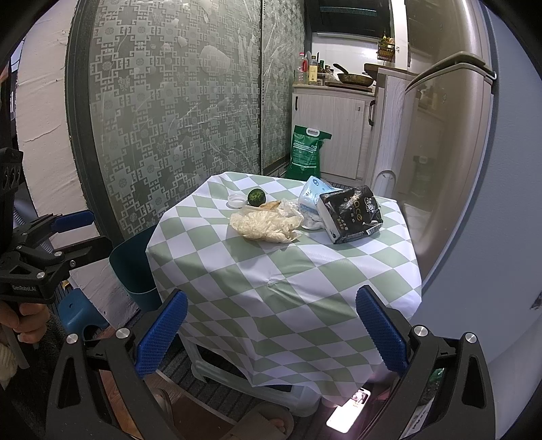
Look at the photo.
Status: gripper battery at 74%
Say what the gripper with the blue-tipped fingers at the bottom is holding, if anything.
nothing
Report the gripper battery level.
74%
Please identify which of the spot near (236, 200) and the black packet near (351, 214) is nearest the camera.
black packet
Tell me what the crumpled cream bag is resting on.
the table with the checked cloth
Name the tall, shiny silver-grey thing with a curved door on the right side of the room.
a refrigerator
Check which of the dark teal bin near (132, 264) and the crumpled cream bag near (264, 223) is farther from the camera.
dark teal bin
